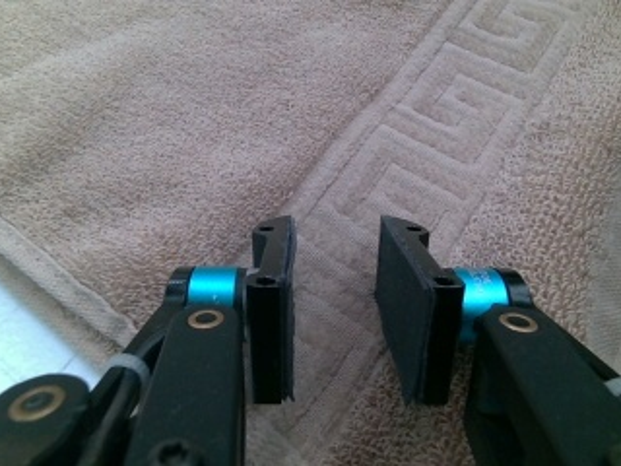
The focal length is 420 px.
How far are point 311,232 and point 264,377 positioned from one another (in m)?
0.06

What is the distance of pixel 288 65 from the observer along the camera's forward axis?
152 millimetres

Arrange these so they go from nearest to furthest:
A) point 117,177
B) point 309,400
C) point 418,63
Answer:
1. point 309,400
2. point 117,177
3. point 418,63

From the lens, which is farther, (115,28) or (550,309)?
(115,28)

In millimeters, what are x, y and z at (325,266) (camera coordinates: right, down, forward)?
(4, 9, 113)

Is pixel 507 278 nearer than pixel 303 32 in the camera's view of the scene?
Yes

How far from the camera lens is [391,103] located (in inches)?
5.76

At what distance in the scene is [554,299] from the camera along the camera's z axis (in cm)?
10.6

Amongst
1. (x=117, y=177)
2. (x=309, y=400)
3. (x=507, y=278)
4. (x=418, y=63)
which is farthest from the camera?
(x=418, y=63)

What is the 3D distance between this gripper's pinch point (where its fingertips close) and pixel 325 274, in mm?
6

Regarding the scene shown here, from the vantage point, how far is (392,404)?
9.3cm

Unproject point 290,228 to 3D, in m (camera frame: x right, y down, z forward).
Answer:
(-0.005, -0.001, 0.093)

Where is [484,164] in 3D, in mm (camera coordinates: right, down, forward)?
(55, -22, 135)

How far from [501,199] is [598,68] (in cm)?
7.1

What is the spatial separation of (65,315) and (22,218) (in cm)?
3.5

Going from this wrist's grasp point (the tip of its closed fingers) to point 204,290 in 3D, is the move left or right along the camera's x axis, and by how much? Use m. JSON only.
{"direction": "left", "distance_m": 0.026}

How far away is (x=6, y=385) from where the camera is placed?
0.10 m

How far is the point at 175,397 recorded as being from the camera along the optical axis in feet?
0.17

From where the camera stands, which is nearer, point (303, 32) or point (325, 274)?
point (325, 274)

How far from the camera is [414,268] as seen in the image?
0.254 ft

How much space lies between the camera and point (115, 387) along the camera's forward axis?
0.202 ft

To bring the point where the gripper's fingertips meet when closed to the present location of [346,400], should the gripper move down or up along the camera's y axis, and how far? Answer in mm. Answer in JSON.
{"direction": "down", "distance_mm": 33}

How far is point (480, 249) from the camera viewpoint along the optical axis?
4.59 inches

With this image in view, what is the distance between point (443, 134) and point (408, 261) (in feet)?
0.25

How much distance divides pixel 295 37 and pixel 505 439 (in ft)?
0.47

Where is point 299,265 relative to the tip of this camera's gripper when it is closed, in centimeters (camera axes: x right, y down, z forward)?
(-0.8, 0.1, 0.5)
